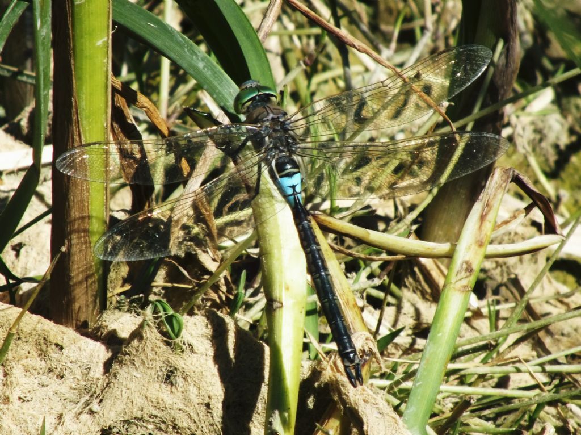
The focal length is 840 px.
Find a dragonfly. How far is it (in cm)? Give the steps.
Location: (290, 164)
Endpoints: (98, 241), (502, 139)
Size in the image = √((502 - 98)² + (241 - 139)²) = 417 px
Physical size ≈ 8.6 cm
Distance = focal length × physical size / size in the image = 840 × 8.6 / 417 = 17.3 cm
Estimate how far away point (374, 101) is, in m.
0.182
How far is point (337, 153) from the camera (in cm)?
17.9
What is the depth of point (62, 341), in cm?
15.3
